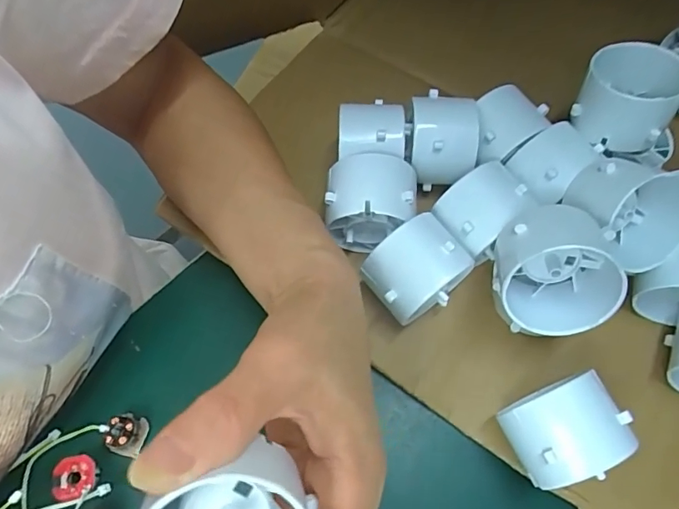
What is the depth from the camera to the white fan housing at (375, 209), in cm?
26.5
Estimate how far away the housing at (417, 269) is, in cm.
25.1
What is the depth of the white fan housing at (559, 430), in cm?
22.6
